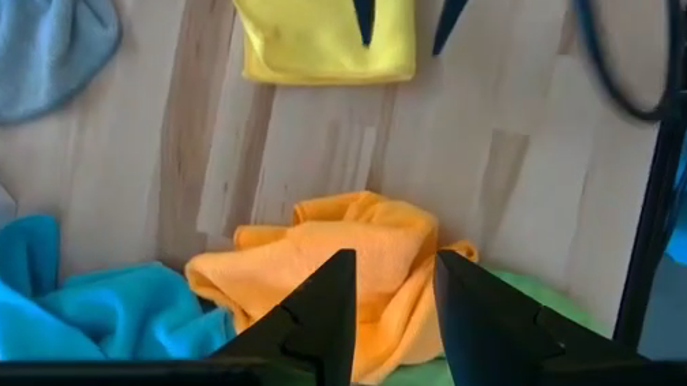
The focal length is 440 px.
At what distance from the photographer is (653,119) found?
0.347m

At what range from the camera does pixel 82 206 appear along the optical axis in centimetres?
37.7

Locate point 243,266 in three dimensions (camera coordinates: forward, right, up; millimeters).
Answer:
(332, -74, -55)

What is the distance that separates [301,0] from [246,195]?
164mm

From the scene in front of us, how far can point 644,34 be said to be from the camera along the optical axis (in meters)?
0.345

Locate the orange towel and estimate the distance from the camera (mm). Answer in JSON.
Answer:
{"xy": [375, 233], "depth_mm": 300}

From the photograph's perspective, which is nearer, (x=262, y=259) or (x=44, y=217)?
(x=262, y=259)

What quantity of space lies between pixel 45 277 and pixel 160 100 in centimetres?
17.5

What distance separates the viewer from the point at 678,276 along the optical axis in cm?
35.2

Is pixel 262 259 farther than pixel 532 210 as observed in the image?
No

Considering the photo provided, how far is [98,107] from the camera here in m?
0.374

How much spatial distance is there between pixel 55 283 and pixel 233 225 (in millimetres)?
158

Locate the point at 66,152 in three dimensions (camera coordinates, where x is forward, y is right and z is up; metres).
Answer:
(0.376, -0.232, 0.034)

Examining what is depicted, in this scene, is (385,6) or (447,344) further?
(385,6)

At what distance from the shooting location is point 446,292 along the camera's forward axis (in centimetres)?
9.3

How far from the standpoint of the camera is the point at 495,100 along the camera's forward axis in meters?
0.354

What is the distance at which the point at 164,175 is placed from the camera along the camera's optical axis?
1.222ft

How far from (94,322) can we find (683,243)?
477mm
